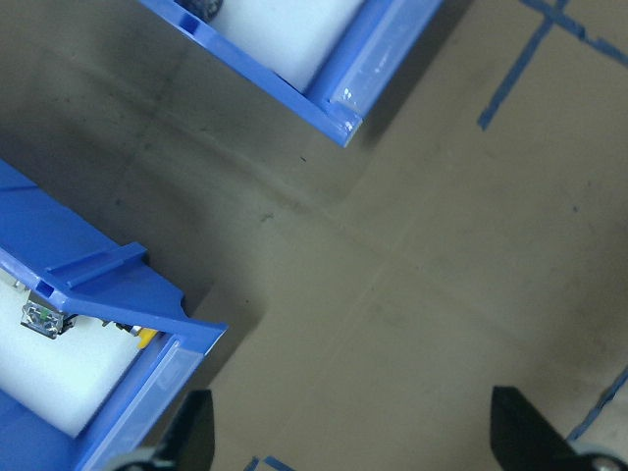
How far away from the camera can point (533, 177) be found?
39.4cm

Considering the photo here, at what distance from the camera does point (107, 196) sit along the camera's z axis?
1.387 ft

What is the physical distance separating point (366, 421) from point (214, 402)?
0.151 metres

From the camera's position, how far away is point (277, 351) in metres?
0.437

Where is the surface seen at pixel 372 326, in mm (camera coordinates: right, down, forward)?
(51, 86, 426)

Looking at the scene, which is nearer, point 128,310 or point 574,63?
point 128,310

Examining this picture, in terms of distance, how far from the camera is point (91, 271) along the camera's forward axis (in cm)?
33.3

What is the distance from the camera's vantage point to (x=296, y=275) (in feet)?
1.389

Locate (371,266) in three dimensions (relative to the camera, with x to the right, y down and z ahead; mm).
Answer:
(49, 29, 417)

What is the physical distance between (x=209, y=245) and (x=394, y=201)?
0.176 m

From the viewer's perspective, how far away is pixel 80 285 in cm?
31.9

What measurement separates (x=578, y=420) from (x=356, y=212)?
289 millimetres

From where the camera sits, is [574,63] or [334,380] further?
[334,380]

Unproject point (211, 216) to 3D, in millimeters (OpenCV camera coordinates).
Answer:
(-98, -17, 419)

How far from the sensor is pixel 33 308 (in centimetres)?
38.6

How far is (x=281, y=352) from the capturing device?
0.437 metres

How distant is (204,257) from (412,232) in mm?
194

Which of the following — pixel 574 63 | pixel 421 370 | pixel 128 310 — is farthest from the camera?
pixel 421 370

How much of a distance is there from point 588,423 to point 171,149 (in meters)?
0.466

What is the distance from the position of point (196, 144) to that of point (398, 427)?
1.081ft

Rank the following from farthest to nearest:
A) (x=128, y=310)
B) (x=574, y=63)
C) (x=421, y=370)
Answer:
(x=421, y=370) > (x=574, y=63) > (x=128, y=310)

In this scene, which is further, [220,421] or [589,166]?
[220,421]

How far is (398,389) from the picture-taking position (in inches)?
17.11
